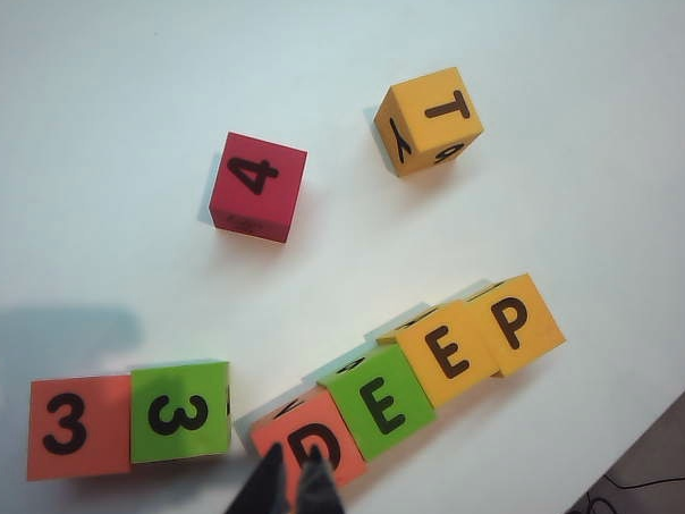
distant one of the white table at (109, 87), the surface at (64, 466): white table at (109, 87)
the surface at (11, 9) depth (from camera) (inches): 14.3
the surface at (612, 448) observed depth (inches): 14.8
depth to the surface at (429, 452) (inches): 13.9
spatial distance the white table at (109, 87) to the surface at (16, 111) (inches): 2.4
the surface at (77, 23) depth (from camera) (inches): 14.5
